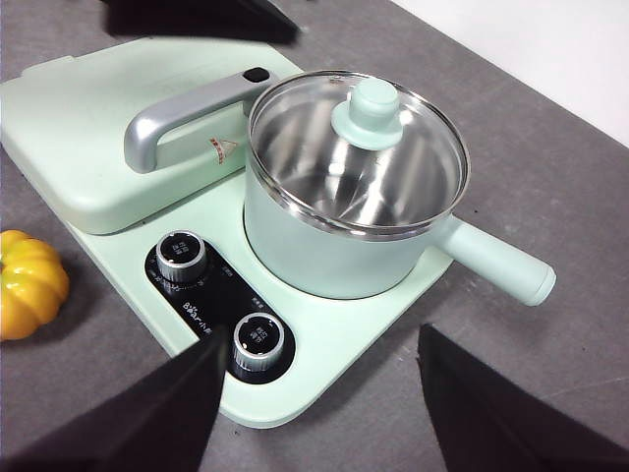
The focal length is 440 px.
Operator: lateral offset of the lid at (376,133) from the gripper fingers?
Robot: 3.4 cm right.
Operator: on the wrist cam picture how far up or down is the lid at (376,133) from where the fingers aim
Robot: Shift 3.0 cm up to line up.
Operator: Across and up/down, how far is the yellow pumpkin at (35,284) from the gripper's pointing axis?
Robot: It's 20.1 cm left and 7.3 cm down in the gripper's frame.
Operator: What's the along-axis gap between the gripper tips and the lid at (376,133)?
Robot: Roughly 18.4 cm ahead of the tips.
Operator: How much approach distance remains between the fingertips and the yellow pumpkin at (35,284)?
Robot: Approx. 17.4 cm.
